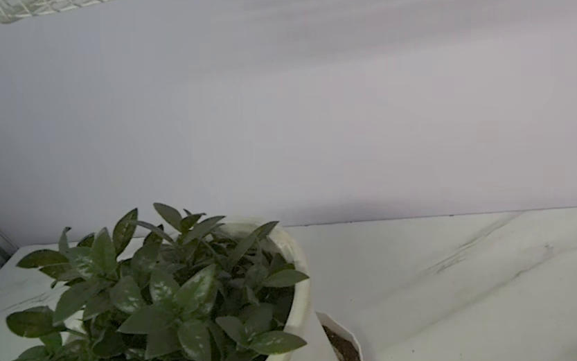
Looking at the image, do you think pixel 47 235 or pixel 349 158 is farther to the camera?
pixel 47 235

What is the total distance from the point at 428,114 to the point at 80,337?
30.2cm

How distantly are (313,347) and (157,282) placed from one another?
111 millimetres

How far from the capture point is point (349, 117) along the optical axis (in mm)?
454

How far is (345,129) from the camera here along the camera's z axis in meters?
0.46

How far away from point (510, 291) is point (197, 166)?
0.36 m

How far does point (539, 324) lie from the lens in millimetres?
343

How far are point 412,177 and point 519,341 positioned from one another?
0.19 meters

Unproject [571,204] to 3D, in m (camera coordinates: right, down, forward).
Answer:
(0.281, 0.021, 0.413)

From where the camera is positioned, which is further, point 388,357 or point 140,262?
point 388,357

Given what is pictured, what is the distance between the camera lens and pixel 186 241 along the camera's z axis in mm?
293

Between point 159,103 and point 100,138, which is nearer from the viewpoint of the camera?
point 159,103

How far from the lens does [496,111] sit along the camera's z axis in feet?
1.28

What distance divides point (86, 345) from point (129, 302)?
0.132 ft

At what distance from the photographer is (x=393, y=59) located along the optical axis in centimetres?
40.1

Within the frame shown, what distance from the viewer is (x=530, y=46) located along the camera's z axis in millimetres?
346

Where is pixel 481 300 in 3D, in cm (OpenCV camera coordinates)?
(17.1, 10.0, 38.4)

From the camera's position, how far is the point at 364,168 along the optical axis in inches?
19.04

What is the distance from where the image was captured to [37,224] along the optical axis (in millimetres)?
746

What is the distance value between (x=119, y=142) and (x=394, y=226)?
31.3 cm

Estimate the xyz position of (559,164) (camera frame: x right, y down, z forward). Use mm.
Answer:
(254, -16, 394)

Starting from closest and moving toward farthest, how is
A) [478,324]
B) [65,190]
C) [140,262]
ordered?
1. [140,262]
2. [478,324]
3. [65,190]

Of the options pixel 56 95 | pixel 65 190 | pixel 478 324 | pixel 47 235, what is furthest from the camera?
pixel 47 235
